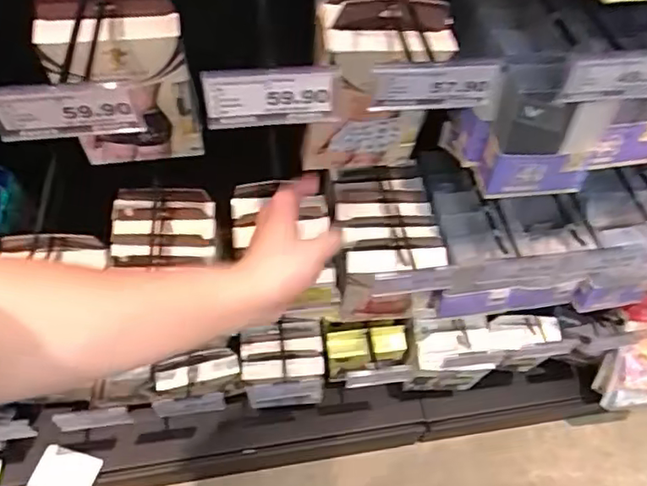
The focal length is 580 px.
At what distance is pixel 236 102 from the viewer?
435mm

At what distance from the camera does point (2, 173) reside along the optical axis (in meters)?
0.819

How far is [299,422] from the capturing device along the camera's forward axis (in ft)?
3.767

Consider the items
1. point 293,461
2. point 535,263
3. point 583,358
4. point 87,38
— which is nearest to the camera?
point 87,38

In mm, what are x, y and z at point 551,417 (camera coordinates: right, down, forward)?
(494, 379, 1241)

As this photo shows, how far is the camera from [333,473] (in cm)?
118.8

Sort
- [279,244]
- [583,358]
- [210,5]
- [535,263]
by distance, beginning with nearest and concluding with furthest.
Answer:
[279,244] → [535,263] → [210,5] → [583,358]

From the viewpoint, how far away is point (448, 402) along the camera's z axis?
1.170 m

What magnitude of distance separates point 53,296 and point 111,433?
2.633ft

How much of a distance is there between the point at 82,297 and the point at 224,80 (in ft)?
0.596

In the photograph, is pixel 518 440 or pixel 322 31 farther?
pixel 518 440

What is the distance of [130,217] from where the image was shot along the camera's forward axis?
0.782 metres

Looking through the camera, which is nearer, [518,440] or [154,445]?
[154,445]

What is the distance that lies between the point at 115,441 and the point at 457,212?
2.485ft

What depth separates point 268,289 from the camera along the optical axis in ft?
1.592

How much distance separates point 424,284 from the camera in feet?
2.310

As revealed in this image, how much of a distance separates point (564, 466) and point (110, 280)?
1107 millimetres

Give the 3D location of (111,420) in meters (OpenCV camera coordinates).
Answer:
(-0.304, 0.255, 0.861)

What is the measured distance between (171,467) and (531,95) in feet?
3.000

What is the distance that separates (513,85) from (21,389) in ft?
1.592

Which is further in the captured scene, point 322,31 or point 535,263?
point 535,263

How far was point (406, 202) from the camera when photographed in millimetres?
812

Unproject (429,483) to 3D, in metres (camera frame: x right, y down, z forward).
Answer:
(0.217, 0.491, 1.185)
